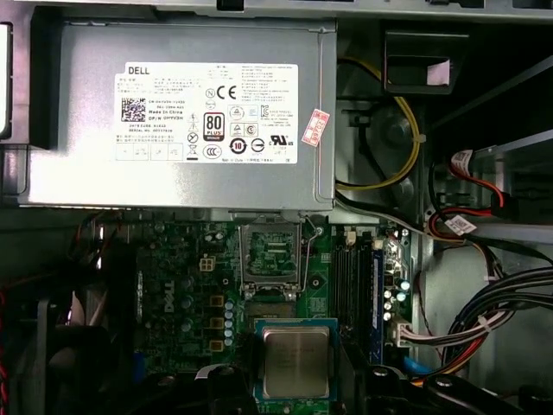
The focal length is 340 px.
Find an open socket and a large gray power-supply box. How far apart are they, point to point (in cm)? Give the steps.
Open socket: pixel (270, 260), depth ≈ 28.5 cm
Large gray power-supply box: pixel (182, 113), depth ≈ 14.4 cm
Difference across the image ≈ 8.9 cm
Depth difference = 28.5 − 14.4 = 14.1 cm
Distance = √(difference across the image² + depth difference²) = √(8.9² + 14.1²) = 16.7 cm
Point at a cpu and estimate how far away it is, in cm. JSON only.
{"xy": [295, 361], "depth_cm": 15.1}
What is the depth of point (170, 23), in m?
0.143
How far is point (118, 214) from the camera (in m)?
0.255
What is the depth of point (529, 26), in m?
0.143
